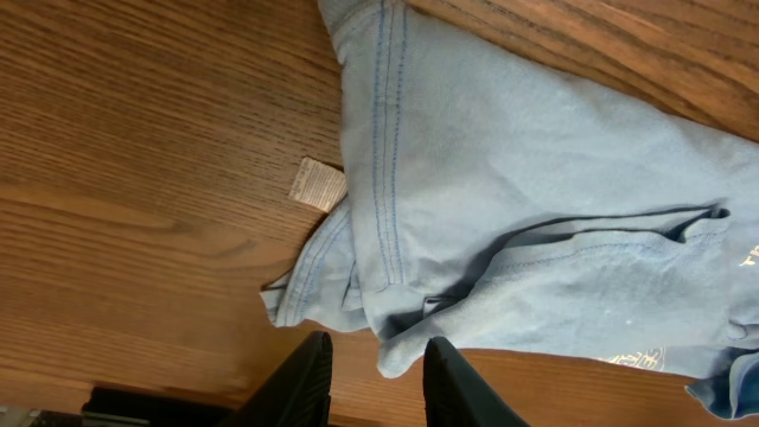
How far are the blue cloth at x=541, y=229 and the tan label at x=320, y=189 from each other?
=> 11 centimetres
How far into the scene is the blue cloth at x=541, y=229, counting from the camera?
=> 20 centimetres
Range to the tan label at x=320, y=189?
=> 20 centimetres
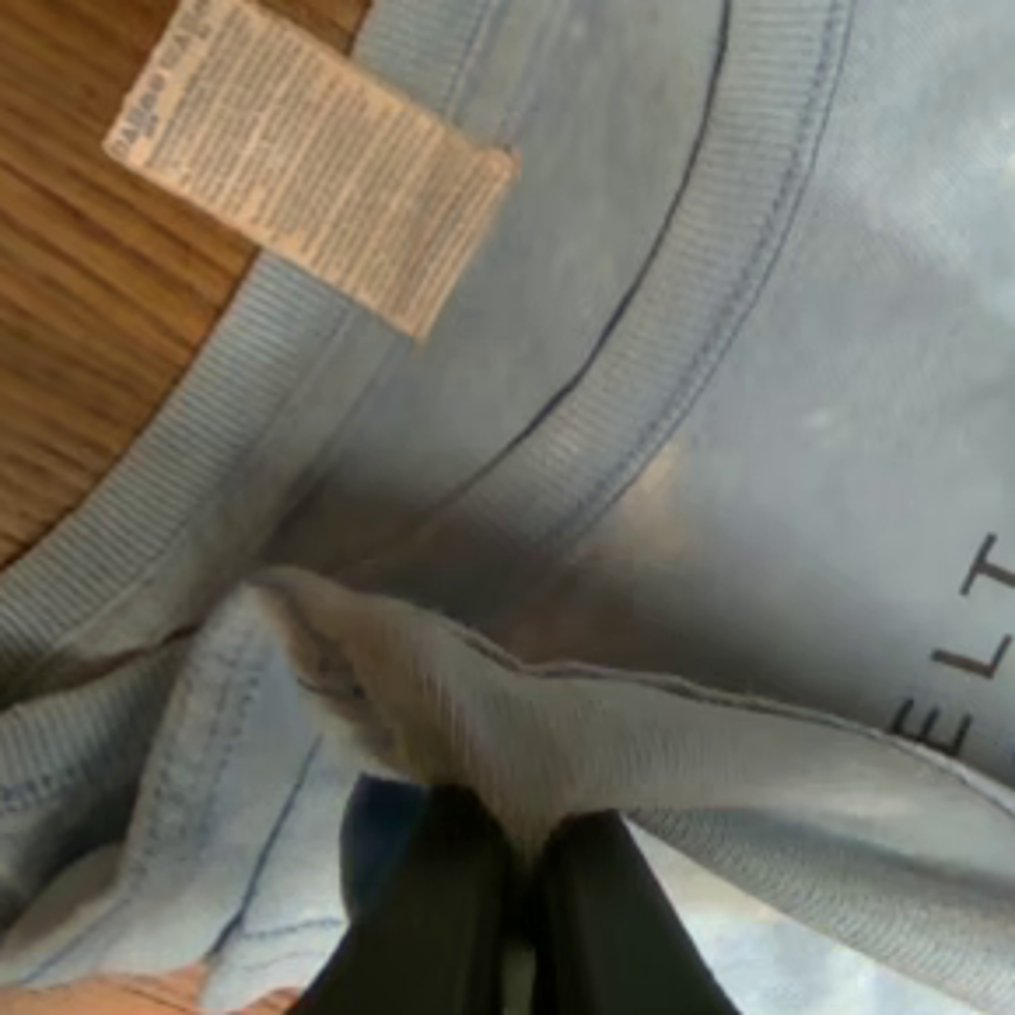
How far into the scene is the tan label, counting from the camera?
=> 15 centimetres
